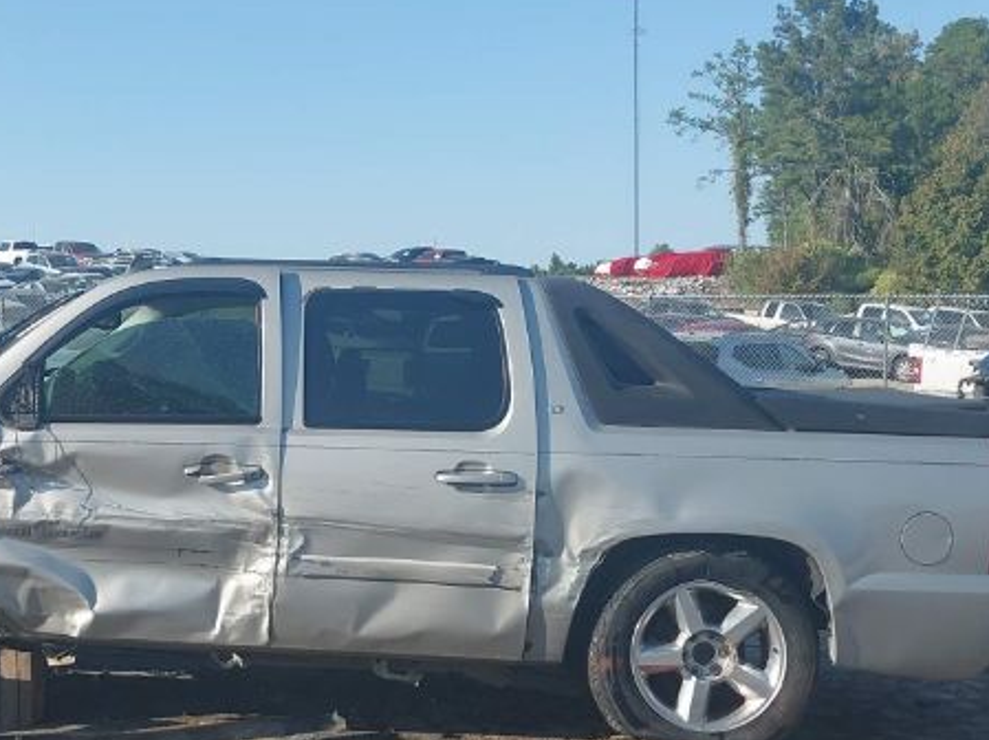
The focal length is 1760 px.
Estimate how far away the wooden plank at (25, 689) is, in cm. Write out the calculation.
Opposite edges: (21, 649), (21, 729)
Actual span ≈ 30.8 cm
Span in the image = 729 - 649 = 80 px
Distance from the camera = focal length * actual span / span in the image = 1760 * 30.8 / 80 = 677.6 cm
